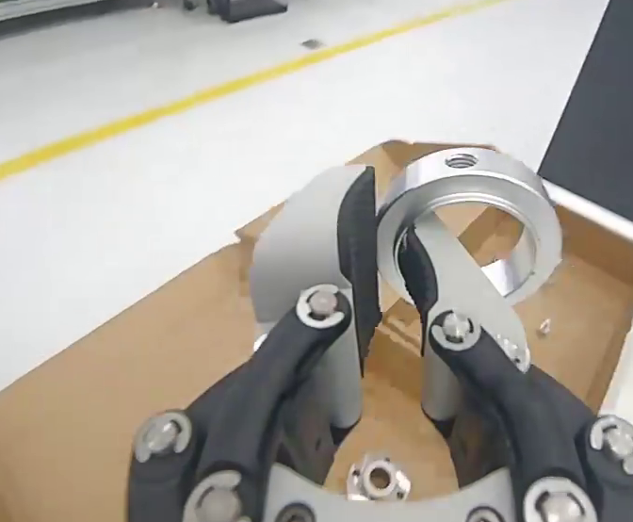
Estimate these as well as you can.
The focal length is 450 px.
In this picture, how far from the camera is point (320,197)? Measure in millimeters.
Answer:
Maybe 102mm.
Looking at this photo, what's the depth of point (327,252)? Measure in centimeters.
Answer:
9.2cm or so.
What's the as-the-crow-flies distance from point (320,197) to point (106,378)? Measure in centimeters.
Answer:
roughly 49.7cm
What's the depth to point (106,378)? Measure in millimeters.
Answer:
525mm or so.
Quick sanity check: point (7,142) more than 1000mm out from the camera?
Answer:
yes
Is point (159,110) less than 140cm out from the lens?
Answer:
no
